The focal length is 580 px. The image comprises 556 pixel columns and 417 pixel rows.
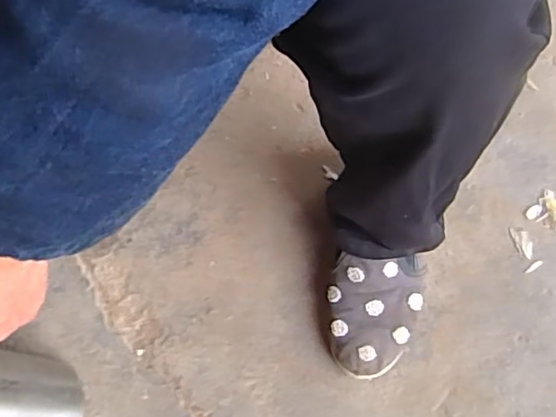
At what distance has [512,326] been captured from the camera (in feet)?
1.739

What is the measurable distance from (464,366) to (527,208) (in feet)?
0.584

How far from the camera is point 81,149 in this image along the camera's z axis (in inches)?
8.67

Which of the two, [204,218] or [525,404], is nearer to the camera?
[525,404]

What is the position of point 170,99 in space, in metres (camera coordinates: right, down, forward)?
(-0.036, -0.038, 0.209)

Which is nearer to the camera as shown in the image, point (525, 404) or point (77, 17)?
point (77, 17)

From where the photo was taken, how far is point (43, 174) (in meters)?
0.230

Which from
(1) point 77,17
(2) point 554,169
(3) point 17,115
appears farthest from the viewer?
(2) point 554,169

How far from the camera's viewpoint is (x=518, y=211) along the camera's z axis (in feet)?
1.888

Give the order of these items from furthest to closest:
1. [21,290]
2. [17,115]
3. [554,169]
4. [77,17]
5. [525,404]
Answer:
[554,169], [525,404], [21,290], [17,115], [77,17]

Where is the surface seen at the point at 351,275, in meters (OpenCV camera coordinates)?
(0.067, 0.059, 0.514)

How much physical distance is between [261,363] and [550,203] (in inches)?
12.98

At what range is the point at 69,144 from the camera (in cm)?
21.8

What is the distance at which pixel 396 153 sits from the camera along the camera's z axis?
29.0cm

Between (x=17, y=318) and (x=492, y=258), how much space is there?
16.36 inches

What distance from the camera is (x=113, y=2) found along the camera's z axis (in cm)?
18.3

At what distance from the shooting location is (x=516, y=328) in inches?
20.80

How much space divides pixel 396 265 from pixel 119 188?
0.323m

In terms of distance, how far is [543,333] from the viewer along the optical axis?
20.58 inches

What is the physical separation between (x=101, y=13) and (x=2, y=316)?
0.677 ft

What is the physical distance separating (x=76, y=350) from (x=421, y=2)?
478 mm

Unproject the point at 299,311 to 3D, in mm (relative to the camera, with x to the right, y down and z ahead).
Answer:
(22, 98, 557)

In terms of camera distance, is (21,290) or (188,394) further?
(188,394)
